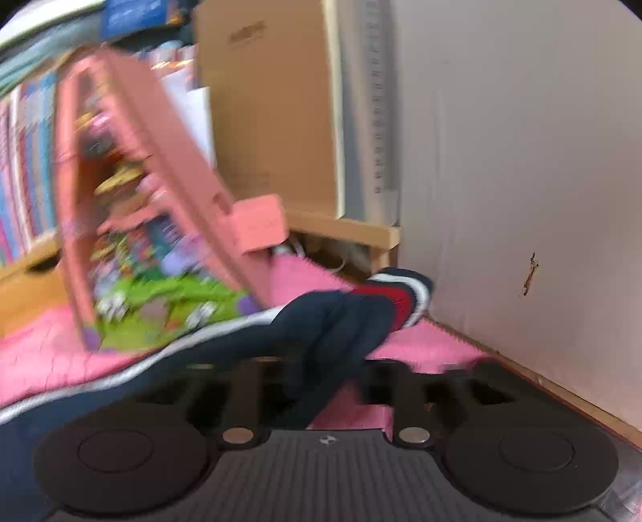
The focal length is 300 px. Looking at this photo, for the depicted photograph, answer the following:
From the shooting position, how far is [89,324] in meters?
0.195

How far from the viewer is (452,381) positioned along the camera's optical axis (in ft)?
0.262

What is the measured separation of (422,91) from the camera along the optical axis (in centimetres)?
17.0

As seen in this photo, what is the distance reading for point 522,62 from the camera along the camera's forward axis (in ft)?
0.375

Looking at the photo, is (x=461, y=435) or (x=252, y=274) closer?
(x=461, y=435)

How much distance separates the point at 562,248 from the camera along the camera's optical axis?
14.3cm

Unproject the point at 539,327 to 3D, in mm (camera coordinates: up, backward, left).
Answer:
(-34, -166, -145)

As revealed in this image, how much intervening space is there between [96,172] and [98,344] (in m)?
0.148

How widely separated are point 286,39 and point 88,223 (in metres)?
0.217

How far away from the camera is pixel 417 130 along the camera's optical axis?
0.614 feet

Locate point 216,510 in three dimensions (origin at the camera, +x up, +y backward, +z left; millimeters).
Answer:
(-37, -35, 18)

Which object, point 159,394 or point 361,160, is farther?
point 361,160

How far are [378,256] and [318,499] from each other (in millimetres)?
218

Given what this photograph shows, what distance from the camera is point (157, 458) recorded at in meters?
0.044

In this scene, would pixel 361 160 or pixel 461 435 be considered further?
pixel 361 160

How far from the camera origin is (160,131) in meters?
0.160

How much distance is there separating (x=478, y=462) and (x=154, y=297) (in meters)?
0.228

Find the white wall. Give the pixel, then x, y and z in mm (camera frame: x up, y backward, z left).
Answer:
(522, 160), at (71, -145, -119)
